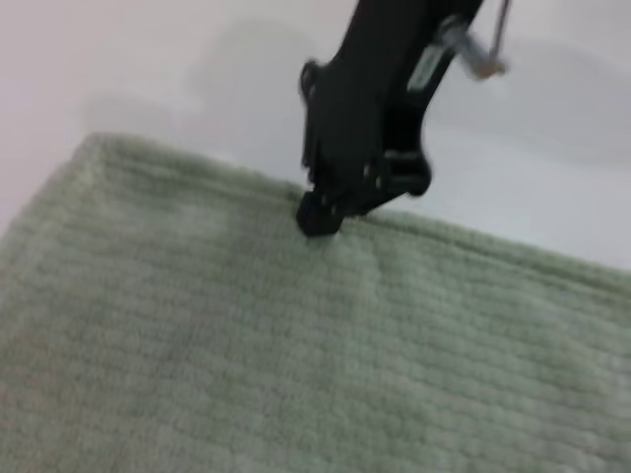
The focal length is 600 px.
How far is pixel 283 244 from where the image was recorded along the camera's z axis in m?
0.305

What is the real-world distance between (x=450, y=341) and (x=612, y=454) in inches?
3.18

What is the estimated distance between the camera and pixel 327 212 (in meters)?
0.280

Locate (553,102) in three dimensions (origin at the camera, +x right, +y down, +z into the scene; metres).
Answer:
(0.165, -0.092, 0.408)

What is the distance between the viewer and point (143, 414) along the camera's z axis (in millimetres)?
248

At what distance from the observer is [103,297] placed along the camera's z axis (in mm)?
278

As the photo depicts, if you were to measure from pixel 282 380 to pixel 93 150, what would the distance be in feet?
0.540

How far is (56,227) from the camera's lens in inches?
11.71

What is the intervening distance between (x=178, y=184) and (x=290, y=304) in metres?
0.092

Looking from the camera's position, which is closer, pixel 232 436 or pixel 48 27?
pixel 232 436

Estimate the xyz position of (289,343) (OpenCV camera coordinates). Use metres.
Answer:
(-0.009, 0.047, 0.273)

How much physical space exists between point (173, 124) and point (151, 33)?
8.9cm

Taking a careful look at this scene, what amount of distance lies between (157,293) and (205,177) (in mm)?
74

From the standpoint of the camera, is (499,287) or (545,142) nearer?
(499,287)

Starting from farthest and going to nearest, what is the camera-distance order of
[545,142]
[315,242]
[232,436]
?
[545,142], [315,242], [232,436]

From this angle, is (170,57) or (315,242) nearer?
(315,242)

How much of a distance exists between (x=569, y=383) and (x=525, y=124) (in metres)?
0.183

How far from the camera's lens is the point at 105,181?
1.039 ft

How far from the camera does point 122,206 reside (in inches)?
12.17

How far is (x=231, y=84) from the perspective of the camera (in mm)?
382

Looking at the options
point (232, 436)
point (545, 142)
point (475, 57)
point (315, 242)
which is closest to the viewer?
point (475, 57)

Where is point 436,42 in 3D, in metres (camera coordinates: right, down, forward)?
(0.042, -0.065, 0.201)

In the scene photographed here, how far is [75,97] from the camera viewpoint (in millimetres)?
360
